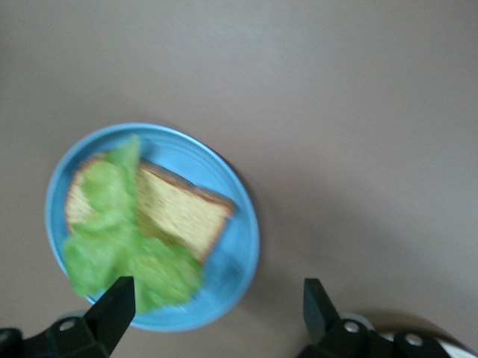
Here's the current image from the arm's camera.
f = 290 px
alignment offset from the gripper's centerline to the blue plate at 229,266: Right 0.1 inches; down 1.3 inches
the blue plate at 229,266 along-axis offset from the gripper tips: 4.0 inches
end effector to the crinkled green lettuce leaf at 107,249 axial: 3.3 inches
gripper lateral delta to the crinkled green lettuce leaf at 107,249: Left 4.1 inches
